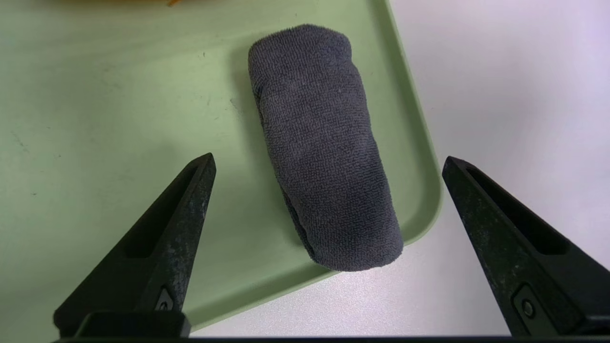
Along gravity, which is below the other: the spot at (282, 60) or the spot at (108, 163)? The spot at (108, 163).
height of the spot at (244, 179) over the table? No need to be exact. 0 in.
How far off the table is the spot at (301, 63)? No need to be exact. 2 in.
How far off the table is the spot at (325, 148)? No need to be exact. 2 in.
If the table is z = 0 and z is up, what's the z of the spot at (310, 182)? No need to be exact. 2 in.
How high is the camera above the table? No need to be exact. 7 in.
